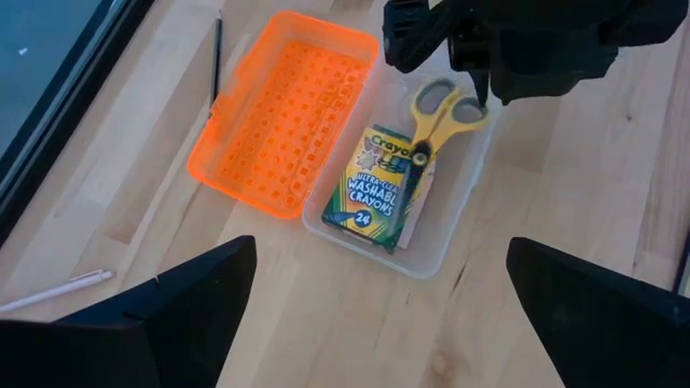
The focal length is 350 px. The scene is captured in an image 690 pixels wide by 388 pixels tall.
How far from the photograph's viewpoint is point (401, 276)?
0.33 m

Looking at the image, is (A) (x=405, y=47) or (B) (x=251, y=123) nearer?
(A) (x=405, y=47)

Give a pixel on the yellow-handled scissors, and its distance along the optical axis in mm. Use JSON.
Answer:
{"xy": [442, 116], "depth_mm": 341}

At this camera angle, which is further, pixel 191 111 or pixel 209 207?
pixel 191 111

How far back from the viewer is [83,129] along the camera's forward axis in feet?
1.39

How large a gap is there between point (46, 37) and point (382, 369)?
575mm

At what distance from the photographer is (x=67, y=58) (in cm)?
43.5

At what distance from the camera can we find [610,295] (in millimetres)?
69

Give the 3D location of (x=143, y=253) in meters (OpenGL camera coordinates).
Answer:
(-0.219, -0.060, -0.371)

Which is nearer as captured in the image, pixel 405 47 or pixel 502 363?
pixel 405 47

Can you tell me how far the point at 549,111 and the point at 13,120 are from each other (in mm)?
613

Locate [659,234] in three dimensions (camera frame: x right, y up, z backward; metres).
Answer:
(0.284, -0.034, -0.315)

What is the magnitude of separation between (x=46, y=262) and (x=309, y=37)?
389mm

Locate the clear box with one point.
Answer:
(447,231)

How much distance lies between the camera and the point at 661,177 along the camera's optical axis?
12.89 inches

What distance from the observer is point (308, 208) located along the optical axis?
0.32 m

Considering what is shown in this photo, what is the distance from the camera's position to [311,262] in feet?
1.14

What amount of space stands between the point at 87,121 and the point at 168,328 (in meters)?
0.47

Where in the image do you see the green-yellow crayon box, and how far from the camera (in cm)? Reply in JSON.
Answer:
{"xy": [380, 191], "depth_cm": 31.4}

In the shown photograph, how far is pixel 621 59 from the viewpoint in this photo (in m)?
0.36
